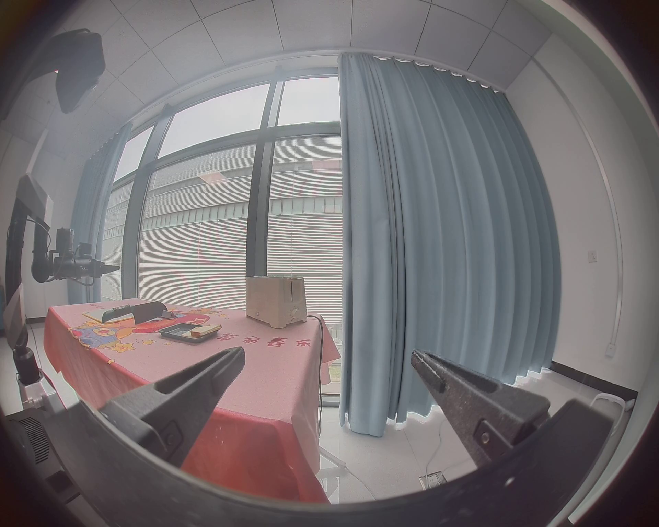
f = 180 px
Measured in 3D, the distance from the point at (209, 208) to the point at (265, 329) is forty-five inches.
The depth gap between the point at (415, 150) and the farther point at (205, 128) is twelve inches.
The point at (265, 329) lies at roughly twenty inches from the camera.
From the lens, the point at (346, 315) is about thirty-five inches away.
